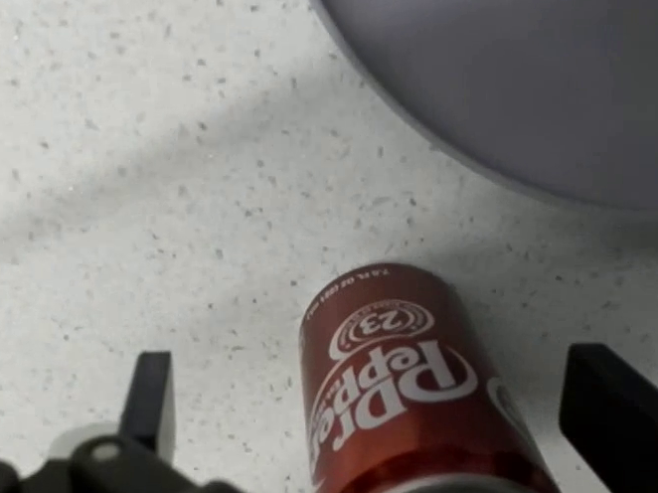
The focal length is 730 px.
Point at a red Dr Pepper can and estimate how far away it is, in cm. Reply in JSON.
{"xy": [426, 463], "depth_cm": 15.4}
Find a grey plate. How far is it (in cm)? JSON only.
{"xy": [634, 76], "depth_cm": 20.5}
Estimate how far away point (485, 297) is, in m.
0.244
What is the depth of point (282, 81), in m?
0.214
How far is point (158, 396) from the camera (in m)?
0.136
